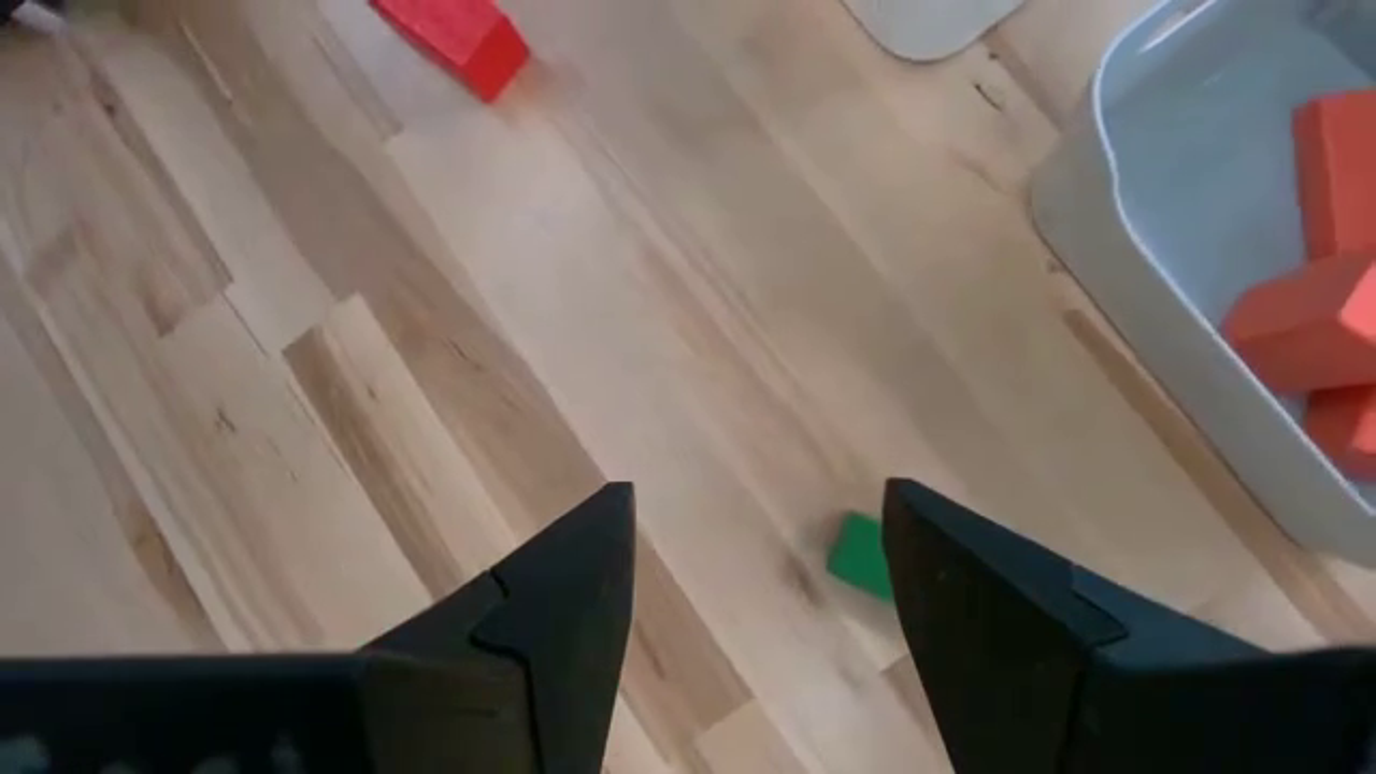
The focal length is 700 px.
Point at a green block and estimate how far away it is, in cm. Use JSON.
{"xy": [856, 562], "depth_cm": 25.3}
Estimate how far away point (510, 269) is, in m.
0.292
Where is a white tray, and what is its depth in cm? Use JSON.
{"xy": [1164, 183], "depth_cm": 25.9}
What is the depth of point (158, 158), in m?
0.317
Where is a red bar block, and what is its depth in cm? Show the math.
Pixel: (1301, 321)
Endpoints: (1298, 272), (1305, 390)
Size in pixels = √((1305 - 1298)² + (390 - 272)²) = 118 px
Actual size ≈ 3.9 cm
Depth = focal length × actual size / size in pixels = 700 × 3.9 / 118 = 23.1 cm
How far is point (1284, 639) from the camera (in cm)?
24.7
